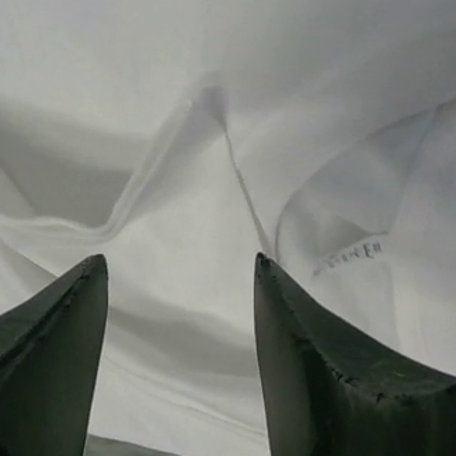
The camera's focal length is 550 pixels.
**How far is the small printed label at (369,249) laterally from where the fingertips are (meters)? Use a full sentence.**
Taken left-right from the claw, the small printed label at (369,249) is located 0.071m right.

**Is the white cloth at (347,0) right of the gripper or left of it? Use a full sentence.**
From the hand's current position, the white cloth at (347,0) is to the right.

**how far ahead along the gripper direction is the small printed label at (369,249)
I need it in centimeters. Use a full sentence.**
Along the tool axis, the small printed label at (369,249) sits beyond the tool tip by 4.0cm.

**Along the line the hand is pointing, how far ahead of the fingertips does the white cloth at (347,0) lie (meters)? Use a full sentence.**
The forward distance from the fingertips along the gripper's pointing direction to the white cloth at (347,0) is 0.075m.

